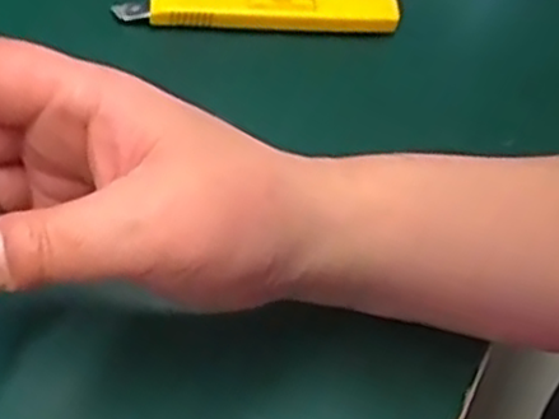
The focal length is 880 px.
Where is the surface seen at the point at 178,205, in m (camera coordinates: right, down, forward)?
(-0.026, -0.001, 0.230)

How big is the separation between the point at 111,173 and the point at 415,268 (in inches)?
3.91

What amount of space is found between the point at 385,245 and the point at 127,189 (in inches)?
3.21

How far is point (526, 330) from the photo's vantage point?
1.023 ft

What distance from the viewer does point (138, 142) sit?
237 mm

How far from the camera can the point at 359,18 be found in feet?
1.376

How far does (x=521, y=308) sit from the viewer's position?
0.301m

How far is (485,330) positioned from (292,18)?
17.7 cm

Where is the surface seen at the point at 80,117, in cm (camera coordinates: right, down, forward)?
(-5.4, -2.5, 23.6)

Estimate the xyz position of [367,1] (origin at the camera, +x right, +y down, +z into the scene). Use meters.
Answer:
(0.039, -0.096, 0.428)

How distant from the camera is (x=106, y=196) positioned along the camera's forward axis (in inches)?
9.11

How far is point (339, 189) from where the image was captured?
267mm

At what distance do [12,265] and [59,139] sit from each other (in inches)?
1.55

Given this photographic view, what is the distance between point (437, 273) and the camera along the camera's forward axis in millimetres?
282

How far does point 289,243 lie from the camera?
9.80 inches

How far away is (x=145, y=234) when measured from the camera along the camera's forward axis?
0.223m
